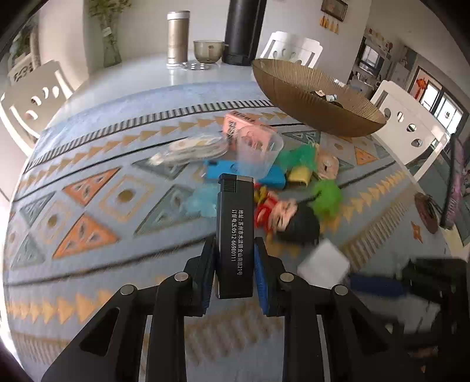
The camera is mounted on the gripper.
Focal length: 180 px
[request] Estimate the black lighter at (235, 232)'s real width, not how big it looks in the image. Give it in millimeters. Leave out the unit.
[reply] 24
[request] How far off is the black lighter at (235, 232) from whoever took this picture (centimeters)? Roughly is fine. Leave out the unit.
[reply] 11
